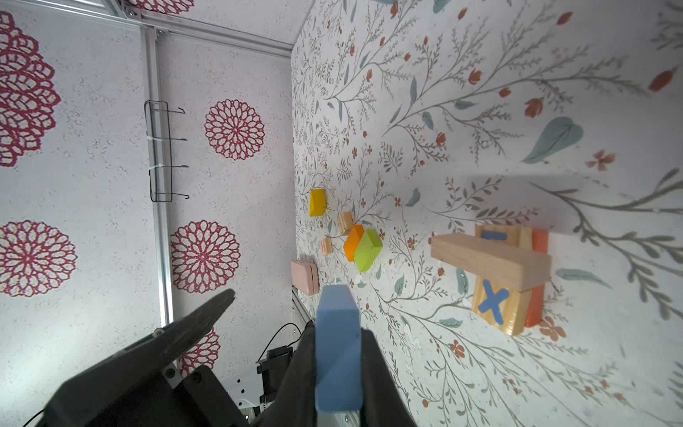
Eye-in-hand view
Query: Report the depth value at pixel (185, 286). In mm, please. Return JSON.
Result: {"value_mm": 709}
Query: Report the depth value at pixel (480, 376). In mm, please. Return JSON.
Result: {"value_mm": 205}
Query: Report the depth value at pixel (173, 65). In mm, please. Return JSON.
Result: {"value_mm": 656}
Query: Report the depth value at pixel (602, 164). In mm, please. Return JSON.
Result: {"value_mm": 132}
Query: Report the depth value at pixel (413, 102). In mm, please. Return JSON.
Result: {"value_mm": 261}
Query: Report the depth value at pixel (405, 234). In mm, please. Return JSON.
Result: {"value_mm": 285}
